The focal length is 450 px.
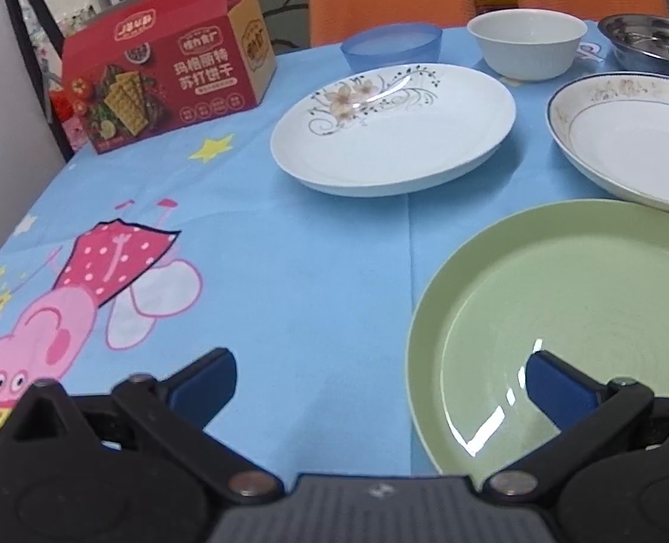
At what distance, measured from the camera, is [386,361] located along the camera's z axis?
0.201 meters

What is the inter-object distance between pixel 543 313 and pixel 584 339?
24 millimetres

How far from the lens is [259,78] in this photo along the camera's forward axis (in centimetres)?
44.8

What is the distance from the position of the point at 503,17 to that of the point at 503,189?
24.4cm

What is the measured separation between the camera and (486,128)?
11.52 inches

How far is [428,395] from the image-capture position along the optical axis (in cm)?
17.6

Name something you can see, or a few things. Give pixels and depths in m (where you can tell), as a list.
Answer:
- white bowl [528, 42]
- blue plastic bowl [391, 45]
- steel bowl [666, 46]: 0.309 m
- white flowered plate [396, 129]: 0.335 m
- gold-rimmed deep plate [665, 141]: 0.246 m
- red biscuit box [163, 69]: 0.410 m

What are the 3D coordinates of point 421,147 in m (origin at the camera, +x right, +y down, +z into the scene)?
(0.062, -0.090, 0.310)

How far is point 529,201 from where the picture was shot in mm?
248

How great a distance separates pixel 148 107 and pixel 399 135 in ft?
0.964

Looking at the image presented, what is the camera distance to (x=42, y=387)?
0.279ft

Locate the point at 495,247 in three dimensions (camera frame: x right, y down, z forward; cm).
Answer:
(8.2, -1.2, 21.6)

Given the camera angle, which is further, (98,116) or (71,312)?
(98,116)

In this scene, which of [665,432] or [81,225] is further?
[81,225]

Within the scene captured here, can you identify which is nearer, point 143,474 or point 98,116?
point 143,474

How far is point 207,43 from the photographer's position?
0.391m

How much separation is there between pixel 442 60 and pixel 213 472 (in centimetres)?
45.4

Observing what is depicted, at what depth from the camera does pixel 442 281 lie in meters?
0.205
